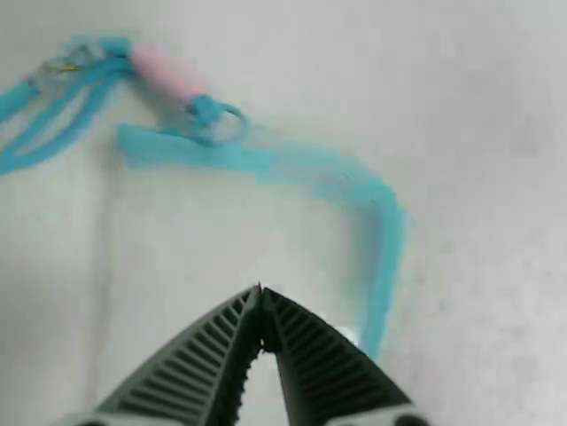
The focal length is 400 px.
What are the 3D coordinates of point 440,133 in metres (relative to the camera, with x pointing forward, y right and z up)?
(0.200, 0.079, 0.041)

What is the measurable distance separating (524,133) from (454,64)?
5.0cm

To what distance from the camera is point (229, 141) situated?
0.677ft

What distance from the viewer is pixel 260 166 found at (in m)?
0.209

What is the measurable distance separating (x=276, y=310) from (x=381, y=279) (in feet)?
0.380

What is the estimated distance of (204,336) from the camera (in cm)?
10.4

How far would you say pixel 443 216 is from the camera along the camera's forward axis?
8.23 inches

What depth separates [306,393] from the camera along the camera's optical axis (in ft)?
0.300

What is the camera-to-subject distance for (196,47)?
0.195m

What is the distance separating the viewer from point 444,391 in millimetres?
228

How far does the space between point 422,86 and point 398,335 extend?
0.134 meters

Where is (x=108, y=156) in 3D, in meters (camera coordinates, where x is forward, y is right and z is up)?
(0.209, -0.091, 0.030)

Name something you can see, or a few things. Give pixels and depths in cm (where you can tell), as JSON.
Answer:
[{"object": "blue ring", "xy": [221, 122]}, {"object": "pouch", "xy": [292, 169], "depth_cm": 20.9}]

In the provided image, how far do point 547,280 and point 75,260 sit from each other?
255 mm

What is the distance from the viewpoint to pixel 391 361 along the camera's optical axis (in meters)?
0.228
